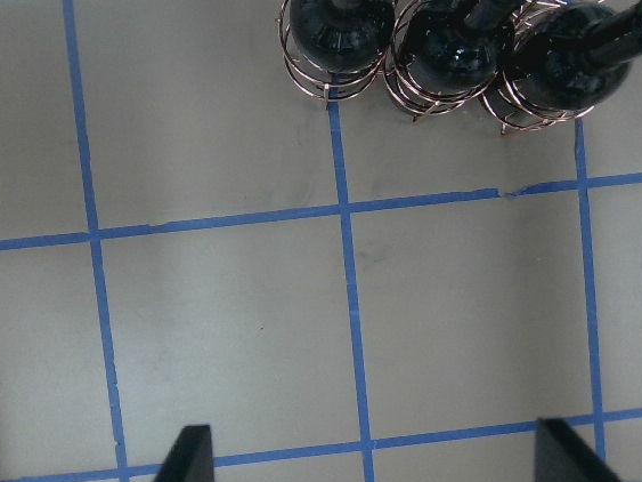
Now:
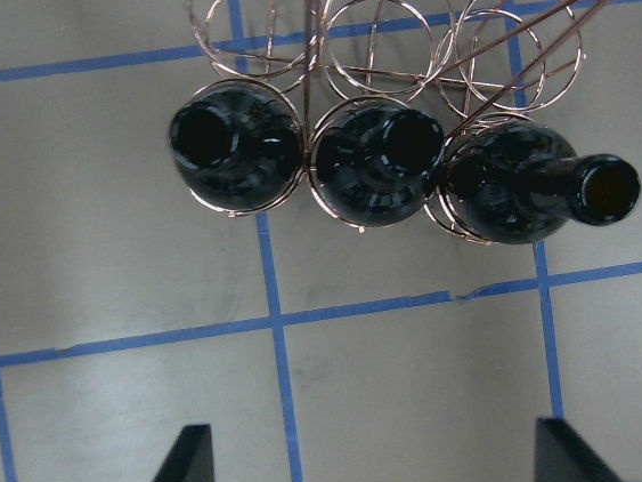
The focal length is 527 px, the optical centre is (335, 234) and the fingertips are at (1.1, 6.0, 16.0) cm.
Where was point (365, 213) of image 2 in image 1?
[447, 74]
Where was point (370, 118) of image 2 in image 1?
out of view
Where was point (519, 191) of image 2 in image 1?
[582, 52]
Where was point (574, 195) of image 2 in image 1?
[638, 28]
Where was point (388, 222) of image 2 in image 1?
[461, 90]
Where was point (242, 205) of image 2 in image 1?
[343, 64]
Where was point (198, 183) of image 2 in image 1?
[313, 40]
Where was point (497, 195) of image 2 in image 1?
[561, 62]
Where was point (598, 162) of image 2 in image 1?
out of view
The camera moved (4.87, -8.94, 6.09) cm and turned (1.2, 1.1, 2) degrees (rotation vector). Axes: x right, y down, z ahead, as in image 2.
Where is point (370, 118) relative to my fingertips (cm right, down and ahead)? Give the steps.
Match in image 1: out of view, so can't triangulate
Estimated depth: about 28.3 cm
Right of the camera = (x - centre x) * depth / focal length = (370 - 335) * 28.3 / 527 = 1.9 cm
Down from the camera = (y - centre y) * depth / focal length = (118 - 234) * 28.3 / 527 = -6.2 cm
From the fingertips = (right, down, depth) - fingertips = (1.9, -6.2, 28.3) - (1.1, 6.0, 16.0) = (0.8, -12.2, 12.3) cm
Between the fingers? no
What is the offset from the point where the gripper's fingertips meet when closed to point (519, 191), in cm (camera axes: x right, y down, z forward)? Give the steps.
Match in image 1: (582, 52)
Lens distortion: small
Corrected for the turn = (582, 52) rotated by (-1.2, -1.1, -2) degrees = (562, 58)
Disparity in y = 58 - 191 = -133 px
Pixels from centre = 58 - 234 = -176 px
Depth = (focal length * move down - pixels from centre * move ahead) / disparity = (527 * (-8.94) - (-176) * 6.09) / (-133) = (-4711.38 - (-1071.84)) / (-133) = -3639.54 / (-133) = 27.4 cm
Right of the camera = (x - centre x) * depth / focal length = (519 - 335) * 27.4 / 527 = 9.6 cm
Down from the camera = (y - centre y) * depth / focal length = (191 - 234) * 27.4 / 527 = -2.2 cm
From the fingertips = (right, down, depth) - fingertips = (9.6, -2.2, 27.4) - (1.1, 6.0, 16.0) = (8.5, -8.2, 11.4) cm
Between the fingers? no
